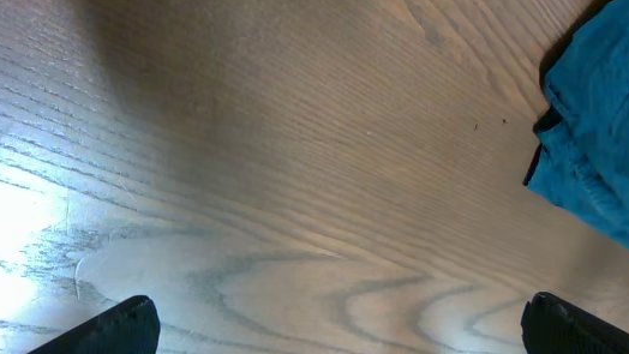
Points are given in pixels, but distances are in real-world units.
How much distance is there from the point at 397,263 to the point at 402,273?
13mm

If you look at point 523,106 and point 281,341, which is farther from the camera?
point 523,106

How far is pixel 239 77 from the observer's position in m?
0.24

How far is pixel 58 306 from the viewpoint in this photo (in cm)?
22.6

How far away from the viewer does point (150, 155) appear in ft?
0.74

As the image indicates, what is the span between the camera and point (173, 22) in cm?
21.3

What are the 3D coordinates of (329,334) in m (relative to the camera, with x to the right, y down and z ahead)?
(0.013, 0.132, 0.327)

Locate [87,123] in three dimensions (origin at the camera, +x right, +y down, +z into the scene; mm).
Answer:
(-117, -28, 208)

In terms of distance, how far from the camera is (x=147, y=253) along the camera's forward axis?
0.789ft

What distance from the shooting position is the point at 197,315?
0.27 m

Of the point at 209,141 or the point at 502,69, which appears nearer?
the point at 209,141

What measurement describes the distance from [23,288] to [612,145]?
1.737ft

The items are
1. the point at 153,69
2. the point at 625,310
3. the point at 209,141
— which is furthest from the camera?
the point at 625,310

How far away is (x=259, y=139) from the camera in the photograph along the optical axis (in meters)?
0.25

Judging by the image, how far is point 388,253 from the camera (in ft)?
1.09

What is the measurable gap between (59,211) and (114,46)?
0.09m

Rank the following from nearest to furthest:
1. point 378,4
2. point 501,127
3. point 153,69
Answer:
point 153,69 < point 378,4 < point 501,127

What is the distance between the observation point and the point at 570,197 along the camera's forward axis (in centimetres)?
42.8

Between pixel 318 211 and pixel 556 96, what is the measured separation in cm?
27.4

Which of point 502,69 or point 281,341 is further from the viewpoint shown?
point 502,69

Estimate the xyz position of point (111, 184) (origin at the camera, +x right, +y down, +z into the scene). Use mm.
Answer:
(-111, 4, 221)

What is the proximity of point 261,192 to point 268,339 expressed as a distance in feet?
0.39
